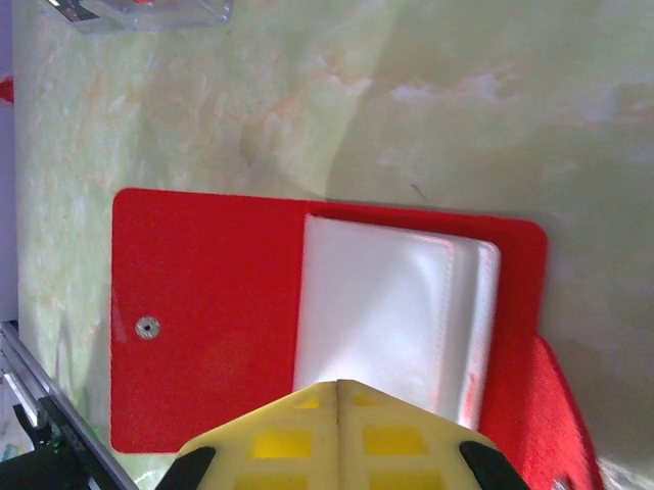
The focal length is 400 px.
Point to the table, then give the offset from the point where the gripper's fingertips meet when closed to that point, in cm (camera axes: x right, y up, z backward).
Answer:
(409, 101), offset (2.4, 8.4, -3.7)

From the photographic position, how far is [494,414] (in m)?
0.111

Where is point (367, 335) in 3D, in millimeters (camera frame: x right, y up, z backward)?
(13, -30, -134)

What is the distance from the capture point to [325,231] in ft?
0.472

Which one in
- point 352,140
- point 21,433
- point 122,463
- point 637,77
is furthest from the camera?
point 21,433

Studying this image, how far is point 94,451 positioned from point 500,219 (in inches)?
15.38

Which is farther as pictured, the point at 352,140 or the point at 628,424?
the point at 352,140

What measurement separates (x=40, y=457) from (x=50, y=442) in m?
0.029

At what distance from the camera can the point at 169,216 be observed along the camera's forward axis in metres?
0.144

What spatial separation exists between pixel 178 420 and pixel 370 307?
0.090 metres

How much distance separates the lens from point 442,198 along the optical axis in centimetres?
12.3

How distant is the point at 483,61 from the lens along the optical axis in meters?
0.113

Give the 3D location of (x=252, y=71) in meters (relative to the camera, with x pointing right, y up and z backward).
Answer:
(-0.035, 0.079, -0.180)

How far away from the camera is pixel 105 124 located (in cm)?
29.2

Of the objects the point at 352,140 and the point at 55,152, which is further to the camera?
the point at 55,152

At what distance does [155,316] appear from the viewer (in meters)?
0.149

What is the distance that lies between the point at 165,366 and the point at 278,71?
0.422 ft

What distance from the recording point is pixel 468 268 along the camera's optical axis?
0.372 ft
